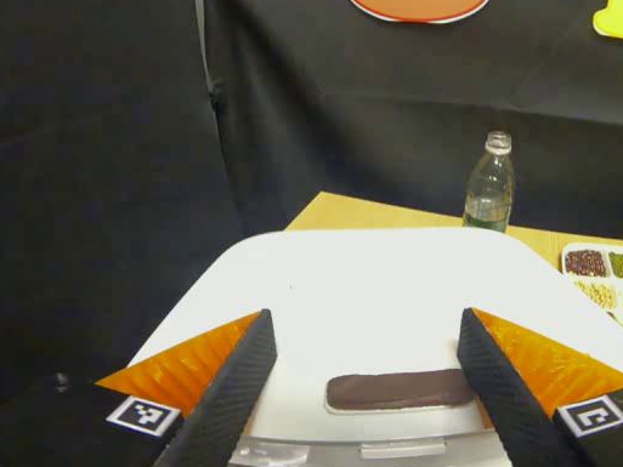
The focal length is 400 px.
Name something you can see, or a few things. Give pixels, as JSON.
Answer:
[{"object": "white closed-lid rice cooker", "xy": [384, 299]}]

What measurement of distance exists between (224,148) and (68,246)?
0.416 meters

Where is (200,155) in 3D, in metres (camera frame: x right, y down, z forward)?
(-0.230, -0.170, 0.760)

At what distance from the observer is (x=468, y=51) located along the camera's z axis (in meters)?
0.513

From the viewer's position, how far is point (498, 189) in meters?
0.410

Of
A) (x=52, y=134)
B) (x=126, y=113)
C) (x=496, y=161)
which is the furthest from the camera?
(x=126, y=113)

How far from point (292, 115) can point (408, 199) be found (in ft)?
0.947

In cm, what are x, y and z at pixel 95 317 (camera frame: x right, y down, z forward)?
(-45.4, 21.9, 70.8)

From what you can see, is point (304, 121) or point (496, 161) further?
point (304, 121)

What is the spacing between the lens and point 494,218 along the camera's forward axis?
42.2cm

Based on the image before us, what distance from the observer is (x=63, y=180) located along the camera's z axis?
574 millimetres

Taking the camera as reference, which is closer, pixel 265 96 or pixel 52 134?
pixel 52 134

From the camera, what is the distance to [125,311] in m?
0.761

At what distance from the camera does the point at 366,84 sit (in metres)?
0.612

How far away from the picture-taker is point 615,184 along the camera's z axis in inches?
20.91

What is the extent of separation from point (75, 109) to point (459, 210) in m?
0.721

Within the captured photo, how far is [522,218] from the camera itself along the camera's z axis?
25.42 inches

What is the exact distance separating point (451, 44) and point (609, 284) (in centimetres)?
48.5
